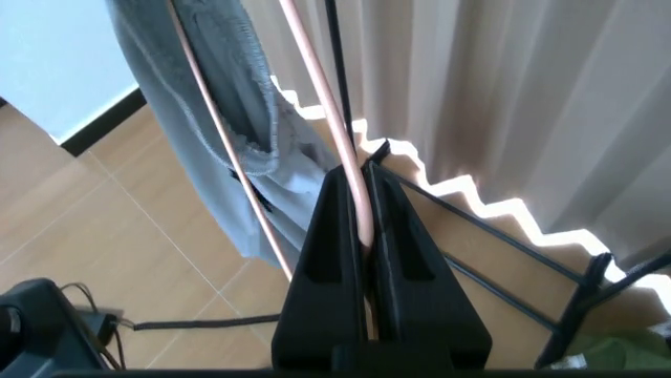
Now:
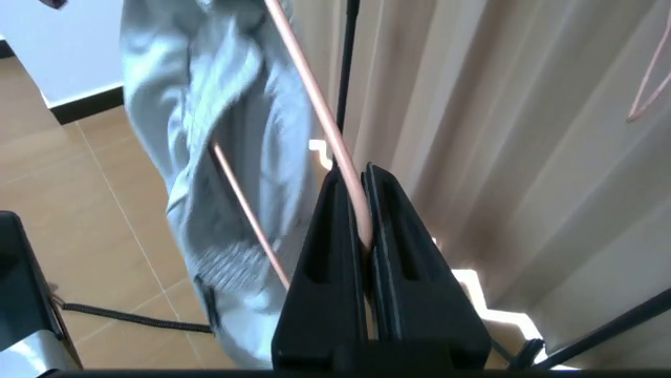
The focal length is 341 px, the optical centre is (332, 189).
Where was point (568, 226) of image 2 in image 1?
[624, 131]
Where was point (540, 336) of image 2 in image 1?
[607, 250]
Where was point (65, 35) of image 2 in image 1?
[46, 67]
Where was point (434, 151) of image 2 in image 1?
[453, 86]
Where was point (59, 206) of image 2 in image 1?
[99, 236]
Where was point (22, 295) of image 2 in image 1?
[77, 362]
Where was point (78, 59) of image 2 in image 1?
[67, 88]
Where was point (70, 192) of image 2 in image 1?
[105, 220]
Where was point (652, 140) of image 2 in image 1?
out of view
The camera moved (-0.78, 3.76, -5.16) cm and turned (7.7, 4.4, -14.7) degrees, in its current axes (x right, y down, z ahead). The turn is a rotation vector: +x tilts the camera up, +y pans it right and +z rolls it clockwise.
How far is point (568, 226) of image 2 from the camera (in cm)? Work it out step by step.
Same point in image 1: (624, 131)
Lens distortion: small
With the camera's turn undone = (624, 131) rotated by (-7.7, -4.4, 14.7) degrees = (581, 247)
Disparity in y = 247 − 226 = 21 px
Pixels from centre = 247 − 189 = 58 px
Depth = (focal length × move down − pixels from centre × move ahead) ÷ disparity = (341 × 3.76 − 58 × (-5.16)) ÷ 21 = (1282.16 − (-299.28)) ÷ 21 = 1581.44 ÷ 21 = 75.3 cm
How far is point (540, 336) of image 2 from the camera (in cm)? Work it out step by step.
Same point in image 1: (607, 250)
Lens distortion: small
With the camera's turn undone = (607, 250) rotated by (-7.7, -4.4, 14.7) degrees = (548, 359)
Disparity in y = 359 − 336 = 23 px
Pixels from centre = 359 − 189 = 170 px
Depth = (focal length × move down − pixels from centre × move ahead) ÷ disparity = (341 × 3.76 − 170 × (-5.16)) ÷ 23 = (1282.16 − (-877.2)) ÷ 23 = 2159.36 ÷ 23 = 93.9 cm
